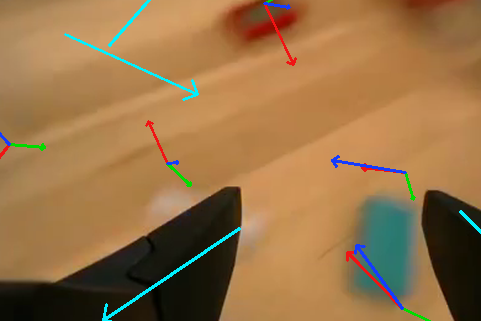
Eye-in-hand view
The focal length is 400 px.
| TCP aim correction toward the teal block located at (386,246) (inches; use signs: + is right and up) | 2.0, -4.0 |
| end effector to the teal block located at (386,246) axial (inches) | 5.0 |
